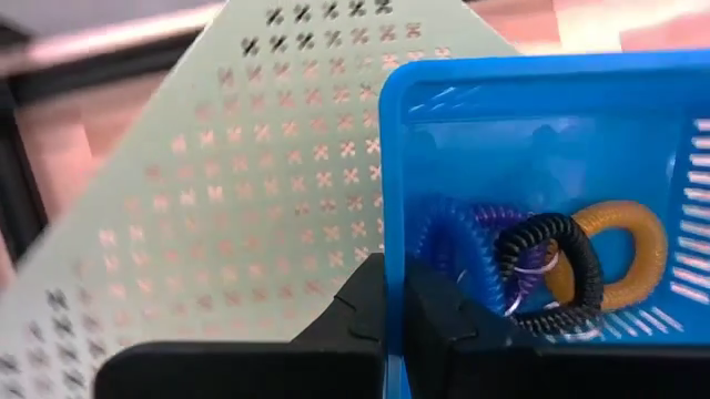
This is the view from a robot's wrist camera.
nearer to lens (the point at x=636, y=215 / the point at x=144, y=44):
the point at x=636, y=215
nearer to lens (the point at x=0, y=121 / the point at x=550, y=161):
the point at x=550, y=161
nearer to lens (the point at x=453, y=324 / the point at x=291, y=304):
the point at x=453, y=324
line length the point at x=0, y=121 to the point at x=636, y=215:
40.4 cm
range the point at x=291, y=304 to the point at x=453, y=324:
9.6 cm
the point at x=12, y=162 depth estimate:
26.8 cm
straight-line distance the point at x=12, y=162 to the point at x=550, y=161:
36.0 cm
